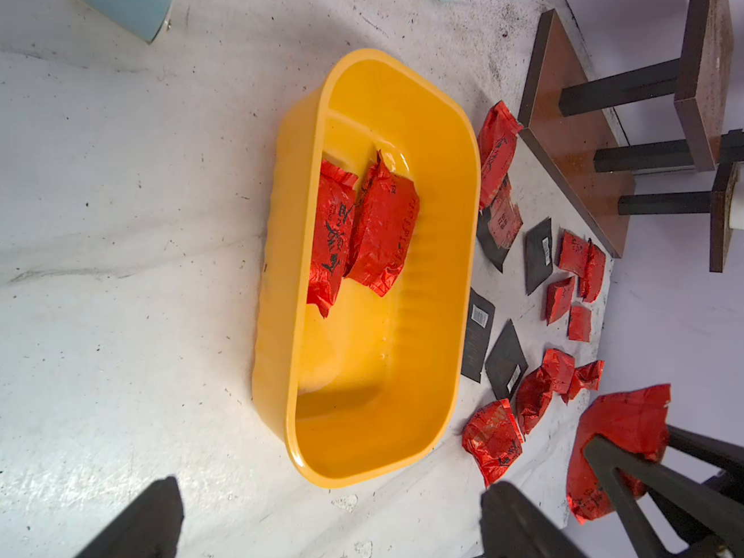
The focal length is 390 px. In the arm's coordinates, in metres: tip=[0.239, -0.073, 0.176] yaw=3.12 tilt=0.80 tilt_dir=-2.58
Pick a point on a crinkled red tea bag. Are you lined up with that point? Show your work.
Crinkled red tea bag: pixel (621, 440)
Where the gripper would land if lowered vertically: (149, 367)
Offset right in the picture ≈ 0.200 m
Offset up in the picture ≈ -0.040 m
Picture right, in the arm's axes = (cos(yaw), sin(yaw)) = (cos(3.12), sin(3.12)) = (-1.000, 0.022)
Picture up, in the arm's axes = (-sin(yaw), cos(yaw)) = (-0.022, -1.000)
Move = offset right × picture right + offset up × picture up = 0.200 × (-1.000, 0.022) + (-0.040) × (-0.022, -1.000) = (-0.199, 0.044) m
Target = tip + move = (0.239, -0.073) + (-0.199, 0.044) = (0.040, -0.029) m
Length of the move = √((-0.199)² + 0.044²) = 0.204 m
Lined up (within 0.02 m)? 0.204 ≥ 0.02, so no
